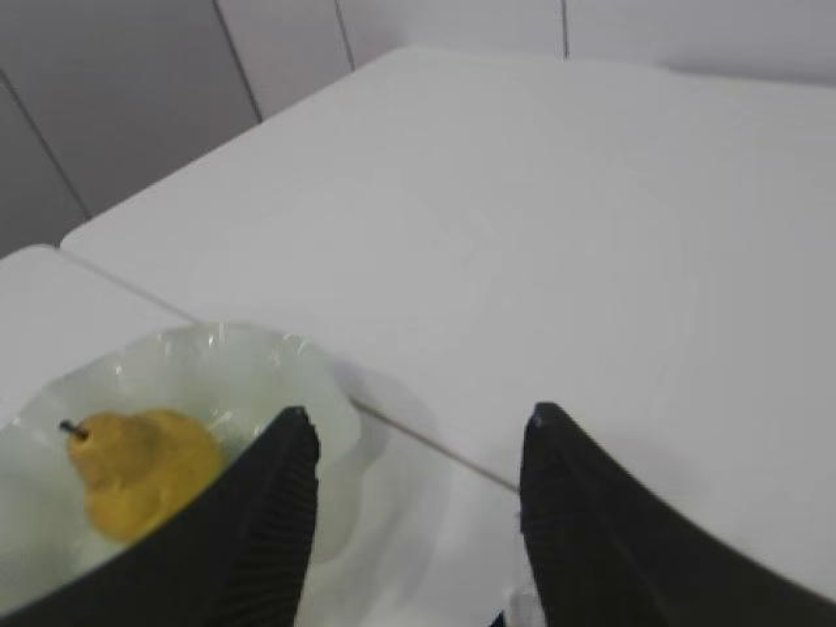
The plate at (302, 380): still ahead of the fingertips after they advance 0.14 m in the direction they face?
Yes
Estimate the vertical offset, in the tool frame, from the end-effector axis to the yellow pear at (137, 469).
Down by 5.7 in
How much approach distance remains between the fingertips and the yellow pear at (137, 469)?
6.4 in
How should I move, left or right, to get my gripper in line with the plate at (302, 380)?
Left
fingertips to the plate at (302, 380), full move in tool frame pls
Left by 2.5 in / down by 5.4 in / forward by 9.1 in
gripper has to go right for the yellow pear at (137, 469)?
No
